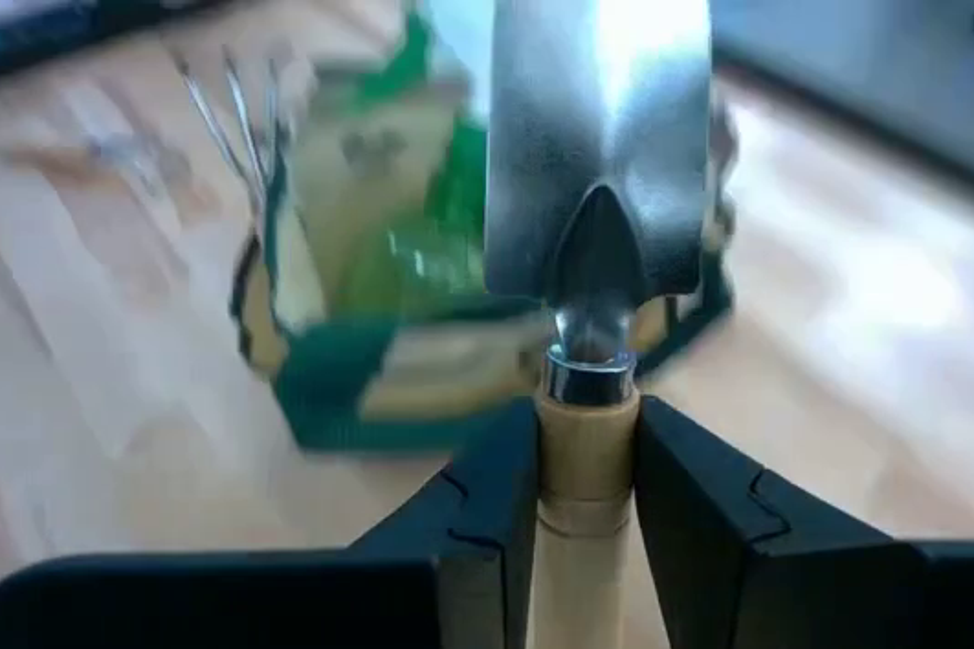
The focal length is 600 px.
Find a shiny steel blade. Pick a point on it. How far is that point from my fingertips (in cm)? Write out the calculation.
Where the fingertips would meet: pixel (595, 426), depth ≈ 10.9 cm
Shiny steel blade: pixel (600, 202), depth ≈ 8.7 cm
Ahead = object depth − fingertip depth = 8.7 − 10.9 = -2.2 cm
Right of the fingertips ≈ -0.1 cm
Down from the fingertips ≈ -3.6 cm
Straight-line distance = √(ahead² + right² + down²) = √((-2.2)² + (-0.1)² + (-3.6)²) = 4.2 cm
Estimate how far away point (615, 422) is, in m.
0.093
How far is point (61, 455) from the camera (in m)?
0.305
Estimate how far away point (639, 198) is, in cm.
8.7
